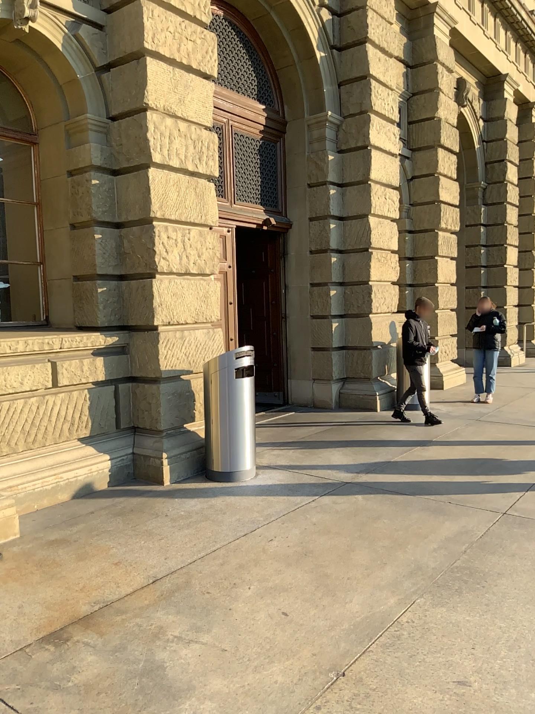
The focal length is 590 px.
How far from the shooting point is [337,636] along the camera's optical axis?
2.92 meters

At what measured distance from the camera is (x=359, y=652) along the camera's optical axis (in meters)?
2.79

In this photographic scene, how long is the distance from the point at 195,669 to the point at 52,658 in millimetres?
701

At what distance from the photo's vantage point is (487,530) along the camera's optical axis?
13.7ft

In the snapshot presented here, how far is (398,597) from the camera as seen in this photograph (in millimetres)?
3295

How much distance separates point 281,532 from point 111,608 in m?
1.41

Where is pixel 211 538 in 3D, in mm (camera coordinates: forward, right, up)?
(4199, -387, -1341)

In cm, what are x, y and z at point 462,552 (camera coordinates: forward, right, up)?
(384, 127, -132)

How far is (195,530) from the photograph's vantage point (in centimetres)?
437

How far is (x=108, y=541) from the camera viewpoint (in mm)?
4168

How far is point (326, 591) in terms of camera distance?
3.38 metres

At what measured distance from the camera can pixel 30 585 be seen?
3.54 m

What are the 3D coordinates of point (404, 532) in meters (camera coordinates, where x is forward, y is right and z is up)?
(4.20, 0.98, -1.30)

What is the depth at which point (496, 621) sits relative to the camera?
3025 mm
